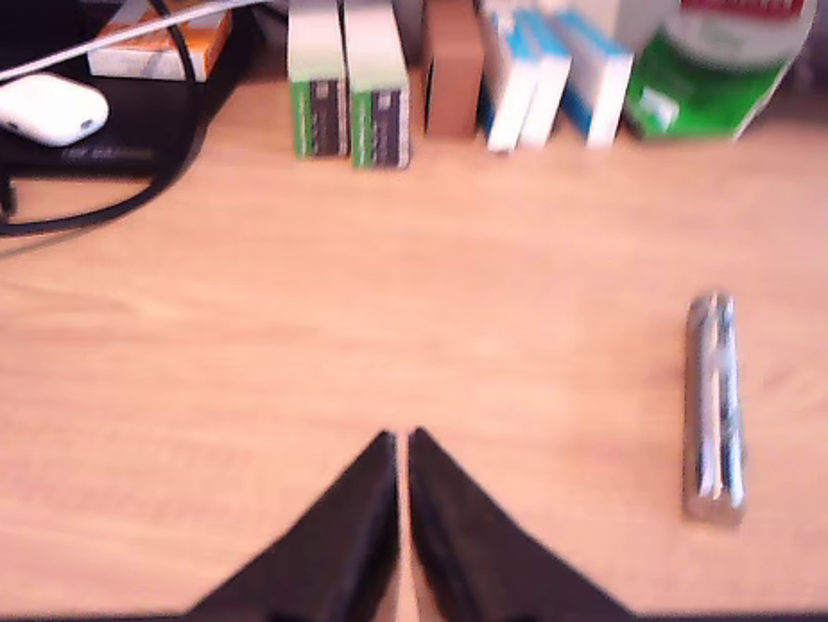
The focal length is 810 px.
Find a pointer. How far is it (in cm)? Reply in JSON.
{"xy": [714, 409], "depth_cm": 27.5}
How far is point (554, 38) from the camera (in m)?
0.481
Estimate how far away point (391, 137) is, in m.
0.439
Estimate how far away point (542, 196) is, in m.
0.428
